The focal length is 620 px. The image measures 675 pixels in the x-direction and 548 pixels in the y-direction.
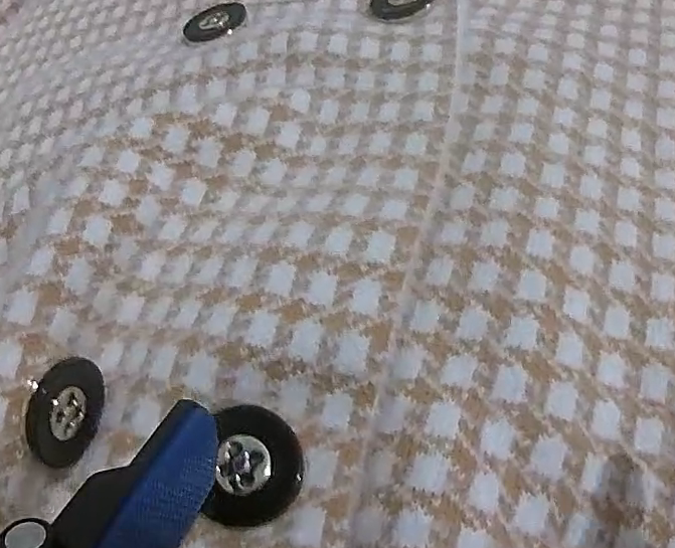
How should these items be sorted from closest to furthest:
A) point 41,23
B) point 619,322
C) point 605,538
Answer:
point 605,538 < point 619,322 < point 41,23

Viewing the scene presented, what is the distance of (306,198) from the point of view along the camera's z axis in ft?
0.579

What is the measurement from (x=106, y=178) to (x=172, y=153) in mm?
23

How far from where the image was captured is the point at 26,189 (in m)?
0.189

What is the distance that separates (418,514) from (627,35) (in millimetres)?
192

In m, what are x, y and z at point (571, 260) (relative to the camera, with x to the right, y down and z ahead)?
(0.063, -0.003, 0.158)

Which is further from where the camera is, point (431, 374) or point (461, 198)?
point (461, 198)

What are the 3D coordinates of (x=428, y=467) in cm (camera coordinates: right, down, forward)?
(1.8, 4.2, 12.8)

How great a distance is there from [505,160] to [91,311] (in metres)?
0.126

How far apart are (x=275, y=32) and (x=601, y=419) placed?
17.7 cm

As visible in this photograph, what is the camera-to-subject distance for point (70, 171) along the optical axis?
0.174 metres

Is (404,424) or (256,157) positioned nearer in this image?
(404,424)

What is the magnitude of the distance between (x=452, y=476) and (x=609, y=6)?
0.200 m

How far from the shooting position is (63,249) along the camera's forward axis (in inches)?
6.03

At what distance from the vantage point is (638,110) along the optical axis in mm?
188

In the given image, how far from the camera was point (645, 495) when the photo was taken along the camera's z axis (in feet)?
0.416

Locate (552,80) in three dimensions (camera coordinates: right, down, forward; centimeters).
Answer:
(7.3, -6.7, 19.7)

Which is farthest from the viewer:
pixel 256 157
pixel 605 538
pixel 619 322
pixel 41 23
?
pixel 41 23

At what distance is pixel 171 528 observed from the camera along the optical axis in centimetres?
9.6

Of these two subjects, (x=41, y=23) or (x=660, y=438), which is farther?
(x=41, y=23)

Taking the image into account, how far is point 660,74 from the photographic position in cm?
19.5

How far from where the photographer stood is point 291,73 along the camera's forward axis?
0.686 feet

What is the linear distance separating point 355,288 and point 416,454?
43 mm
